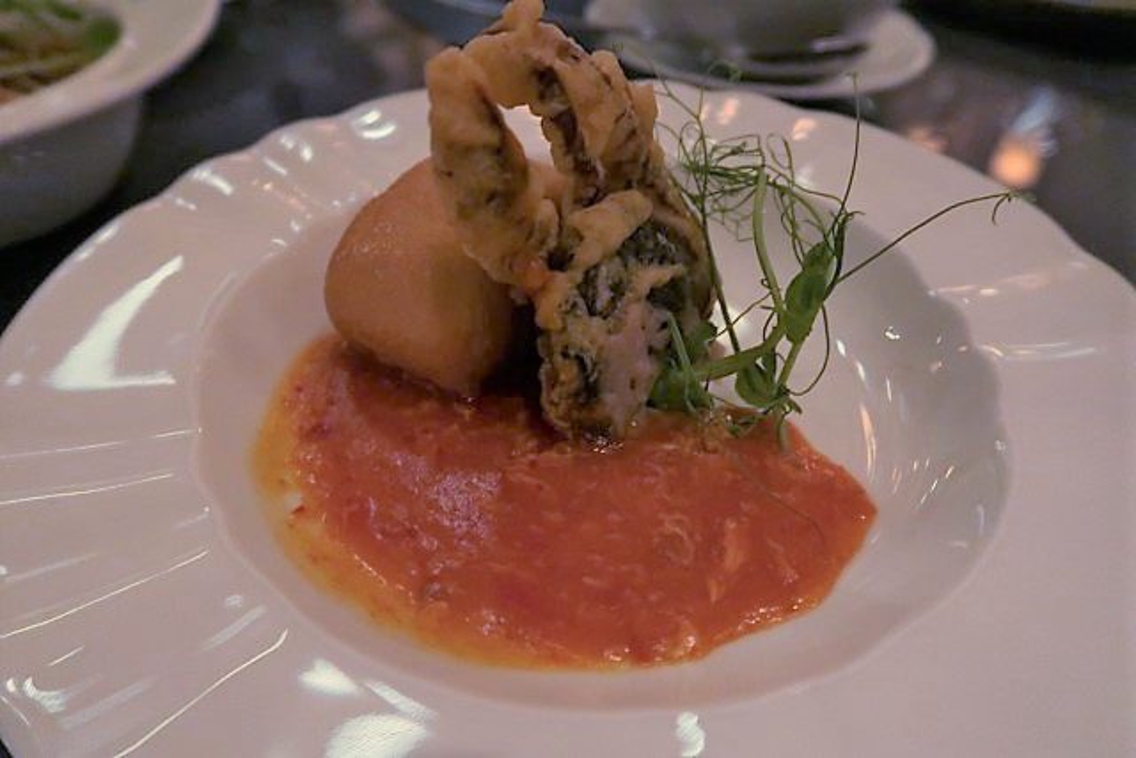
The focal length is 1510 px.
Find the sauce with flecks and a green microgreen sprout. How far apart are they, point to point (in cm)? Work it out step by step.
Sauce with flecks: at (549, 519), depth: about 28.0 cm
Green microgreen sprout: at (785, 304), depth: about 28.9 cm
Offset across the image: about 6.1 cm
Depth offset = 28.9 - 28.0 = 0.9 cm
Total distance = sqrt(offset across the image^2 + depth offset^2) = sqrt(6.1^2 + 0.9^2) = 6.2 cm
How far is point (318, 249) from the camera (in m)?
0.334
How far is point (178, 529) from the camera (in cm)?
25.3
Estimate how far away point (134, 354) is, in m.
0.286
